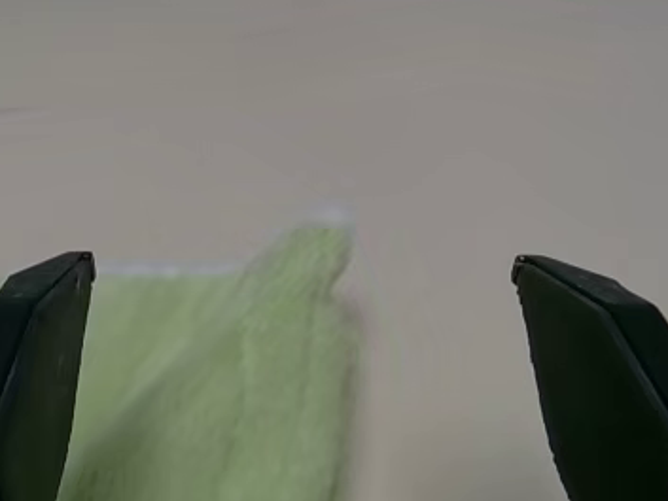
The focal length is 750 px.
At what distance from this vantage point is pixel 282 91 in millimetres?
379

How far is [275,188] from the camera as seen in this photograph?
308 millimetres

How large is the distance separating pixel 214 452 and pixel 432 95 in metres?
0.253

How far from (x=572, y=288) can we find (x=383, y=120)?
0.249m

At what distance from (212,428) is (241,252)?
0.126 metres

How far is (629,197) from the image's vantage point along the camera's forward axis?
0.947 ft

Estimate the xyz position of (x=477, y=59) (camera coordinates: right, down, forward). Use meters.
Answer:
(0.074, -0.099, 0.393)

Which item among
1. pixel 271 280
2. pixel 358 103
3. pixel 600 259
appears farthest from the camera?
pixel 358 103

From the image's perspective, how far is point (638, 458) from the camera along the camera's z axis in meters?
0.089

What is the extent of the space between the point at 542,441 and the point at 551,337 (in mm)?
102

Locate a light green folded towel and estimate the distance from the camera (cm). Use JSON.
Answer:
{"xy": [140, 443], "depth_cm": 15.2}

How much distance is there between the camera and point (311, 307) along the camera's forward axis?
17.9cm

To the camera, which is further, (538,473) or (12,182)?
(12,182)

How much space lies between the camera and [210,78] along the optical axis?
1.301 feet

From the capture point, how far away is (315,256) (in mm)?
189

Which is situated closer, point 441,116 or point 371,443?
point 371,443

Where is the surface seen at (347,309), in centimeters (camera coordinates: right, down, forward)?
(0.4, 1.9, 24.9)

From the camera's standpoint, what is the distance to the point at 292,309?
0.579ft
